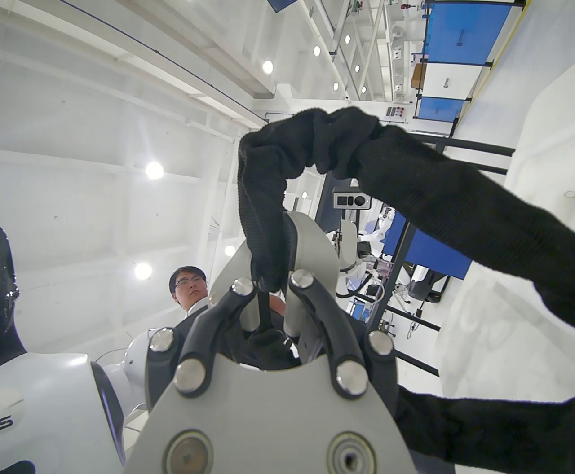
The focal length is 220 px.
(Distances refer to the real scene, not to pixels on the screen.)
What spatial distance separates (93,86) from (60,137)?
79.4cm

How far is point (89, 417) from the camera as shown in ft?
0.832

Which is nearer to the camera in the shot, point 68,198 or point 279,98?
point 68,198

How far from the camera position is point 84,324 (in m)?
3.206

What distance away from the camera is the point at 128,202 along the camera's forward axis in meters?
3.375

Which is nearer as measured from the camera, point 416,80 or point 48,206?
point 48,206

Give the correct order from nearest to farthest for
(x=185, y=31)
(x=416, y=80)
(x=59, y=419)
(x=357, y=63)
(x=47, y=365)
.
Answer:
1. (x=59, y=419)
2. (x=47, y=365)
3. (x=185, y=31)
4. (x=416, y=80)
5. (x=357, y=63)

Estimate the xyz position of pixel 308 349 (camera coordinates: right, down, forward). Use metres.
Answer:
(0.013, 0.047, 0.084)

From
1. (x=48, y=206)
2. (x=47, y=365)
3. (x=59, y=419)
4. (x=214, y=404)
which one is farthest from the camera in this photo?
(x=48, y=206)

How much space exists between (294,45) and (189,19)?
244.3cm

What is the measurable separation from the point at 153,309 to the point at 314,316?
4928mm

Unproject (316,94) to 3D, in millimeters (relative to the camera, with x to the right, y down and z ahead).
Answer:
(990, -3351, 5095)

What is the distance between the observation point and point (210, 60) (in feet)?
11.503

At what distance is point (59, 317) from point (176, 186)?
2628 millimetres

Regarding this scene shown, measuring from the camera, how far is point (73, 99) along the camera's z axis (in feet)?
8.353

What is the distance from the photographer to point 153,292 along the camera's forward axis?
13.333ft

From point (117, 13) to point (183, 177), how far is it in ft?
7.830

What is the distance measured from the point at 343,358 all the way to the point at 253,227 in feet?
0.208

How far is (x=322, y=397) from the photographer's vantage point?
5.4 centimetres

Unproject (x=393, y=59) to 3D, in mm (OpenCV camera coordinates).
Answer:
(2832, -4145, 4819)

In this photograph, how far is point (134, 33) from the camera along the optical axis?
8.673ft

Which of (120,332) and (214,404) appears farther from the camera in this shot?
(120,332)

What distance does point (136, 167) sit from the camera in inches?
133.18
